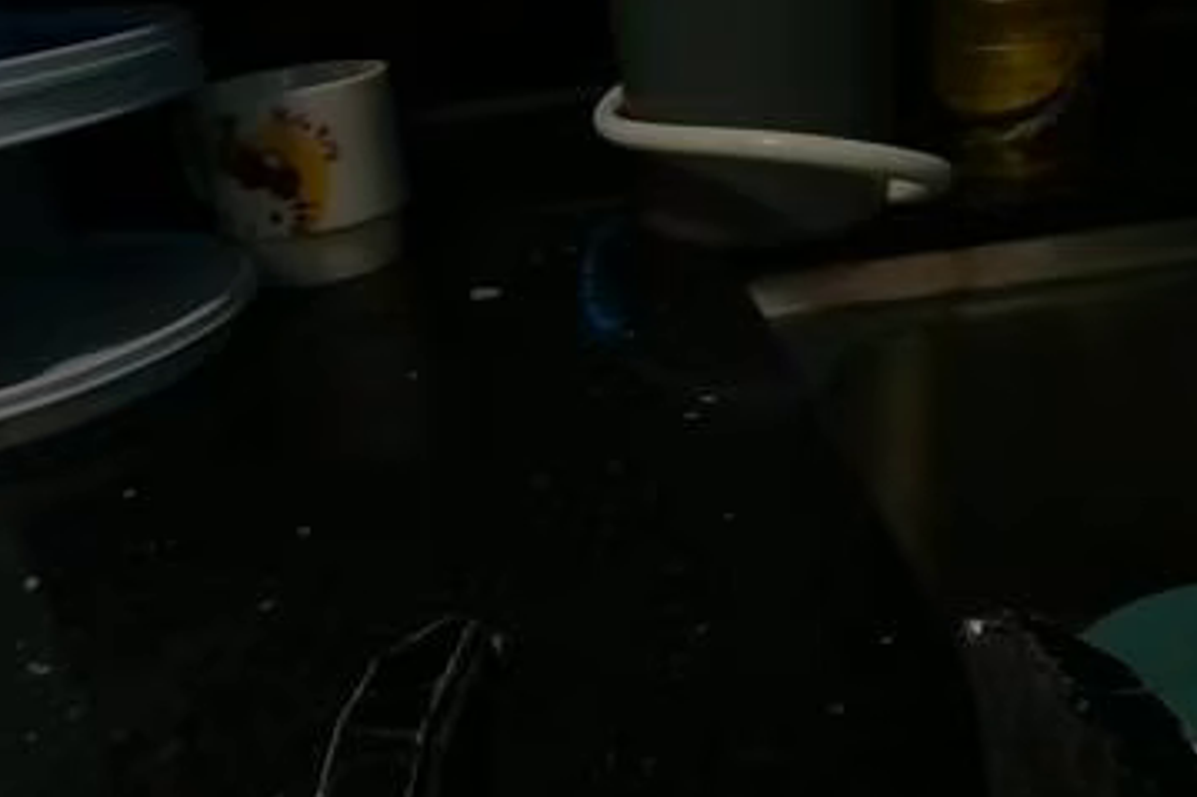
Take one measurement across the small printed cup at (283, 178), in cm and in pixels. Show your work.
True size ≈ 7.6 cm
Opposite edges: (209, 191), (399, 160)
Size in pixels = √((399 − 209)² + (191 − 160)²) = 193 px
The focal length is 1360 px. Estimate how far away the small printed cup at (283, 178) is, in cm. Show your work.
Depth = focal length × true size / size in pixels = 1360 × 7.6 / 193 = 53.6 cm
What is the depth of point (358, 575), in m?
0.33
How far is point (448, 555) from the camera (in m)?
0.33
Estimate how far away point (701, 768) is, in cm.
24.3
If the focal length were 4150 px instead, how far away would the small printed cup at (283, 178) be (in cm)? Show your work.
Depth = focal length × true size / size in pixels = 4150 × 7.6 / 193 = 163.4 cm
